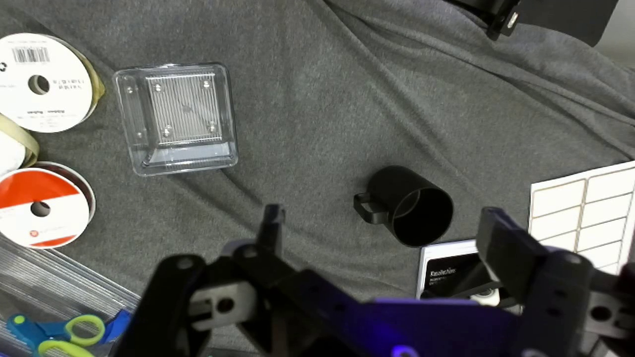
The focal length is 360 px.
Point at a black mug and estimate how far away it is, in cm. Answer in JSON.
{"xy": [397, 191], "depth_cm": 46.6}
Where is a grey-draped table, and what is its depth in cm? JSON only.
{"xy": [308, 99], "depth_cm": 47.2}
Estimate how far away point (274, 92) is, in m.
0.460
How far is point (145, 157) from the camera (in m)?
0.448
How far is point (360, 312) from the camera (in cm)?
8.3
